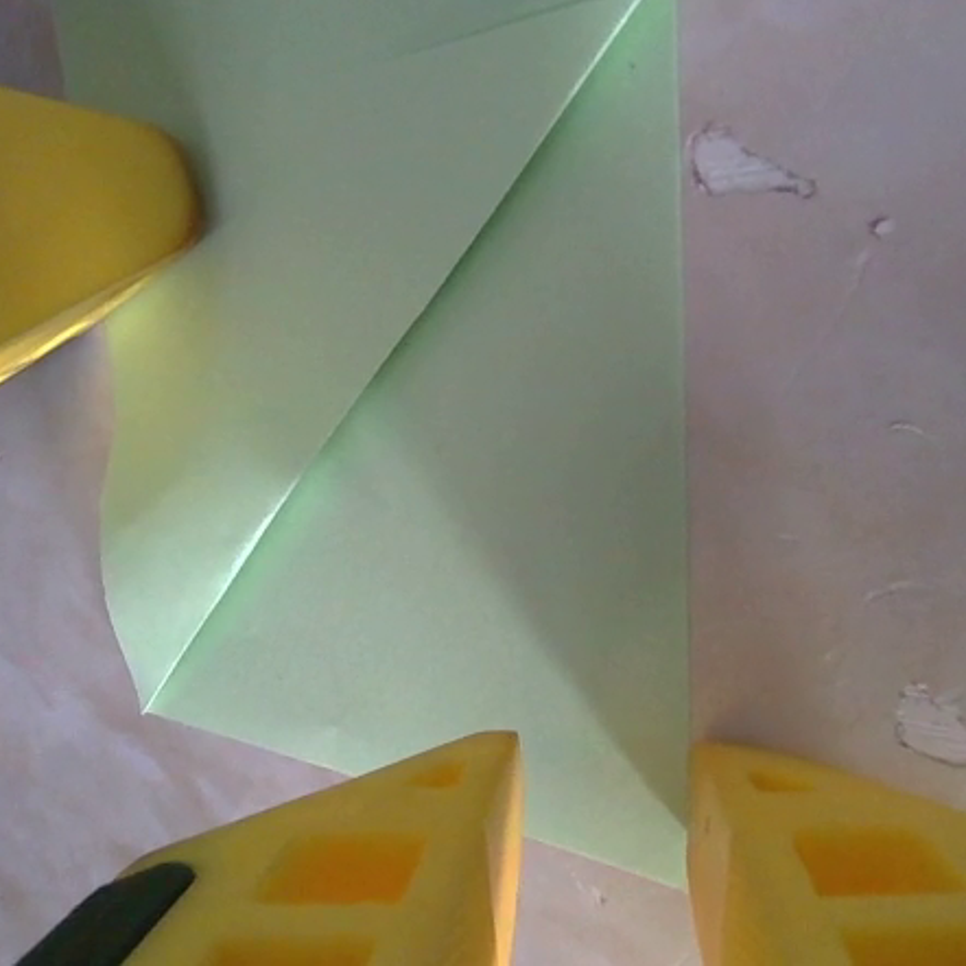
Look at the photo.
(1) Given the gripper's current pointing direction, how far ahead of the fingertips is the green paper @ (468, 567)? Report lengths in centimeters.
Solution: 1.9 centimeters more.
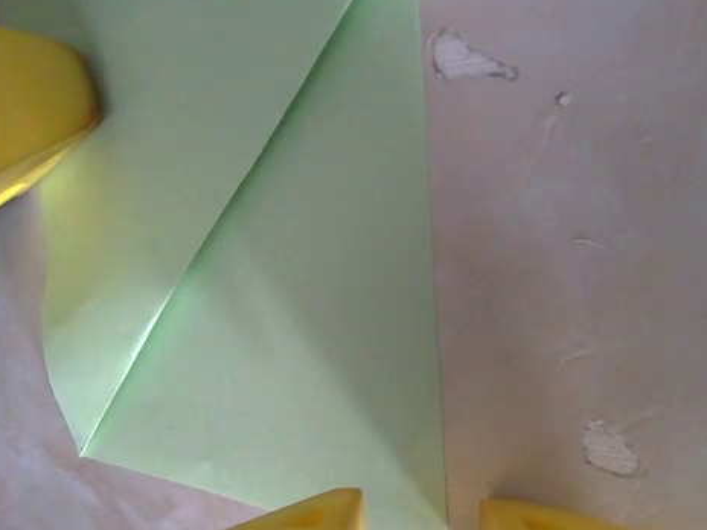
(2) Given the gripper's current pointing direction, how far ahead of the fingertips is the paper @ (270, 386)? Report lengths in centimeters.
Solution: 2.2 centimeters more.
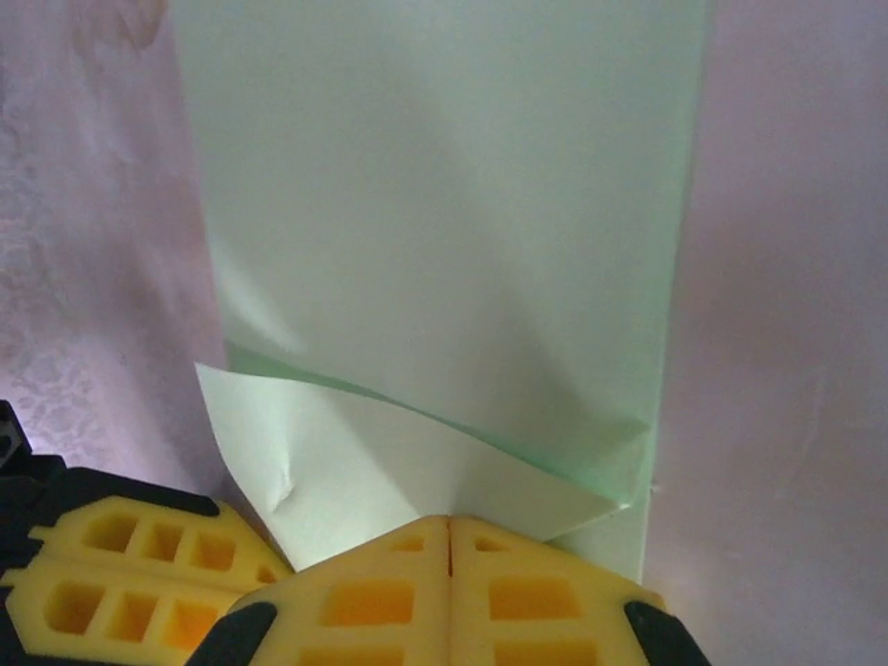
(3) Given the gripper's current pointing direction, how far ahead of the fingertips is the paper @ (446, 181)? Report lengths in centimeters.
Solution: 1.1 centimeters more.
